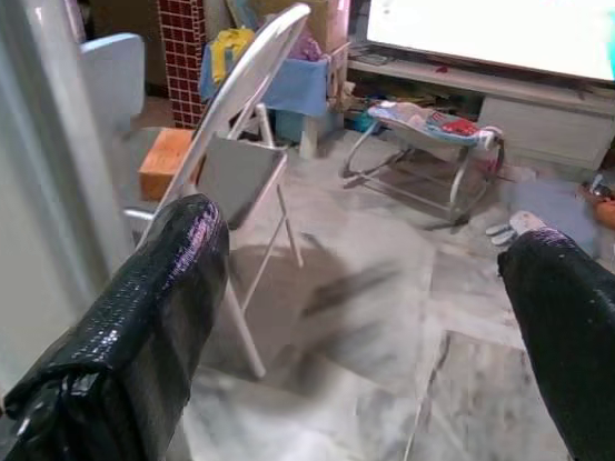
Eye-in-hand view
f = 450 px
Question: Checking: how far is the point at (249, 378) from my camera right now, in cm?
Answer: 103.0 centimeters

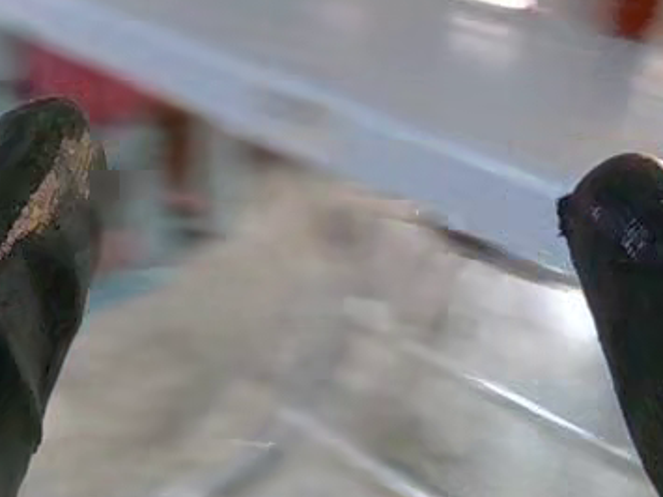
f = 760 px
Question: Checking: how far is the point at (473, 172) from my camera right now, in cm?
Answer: 35.6 centimeters

